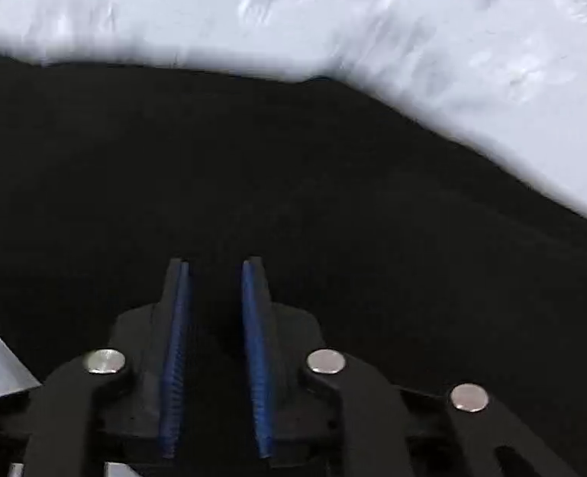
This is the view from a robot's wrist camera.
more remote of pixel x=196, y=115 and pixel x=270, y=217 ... pixel x=196, y=115
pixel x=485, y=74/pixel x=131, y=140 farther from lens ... pixel x=485, y=74
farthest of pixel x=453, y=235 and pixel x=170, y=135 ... pixel x=170, y=135
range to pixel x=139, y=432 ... 7cm
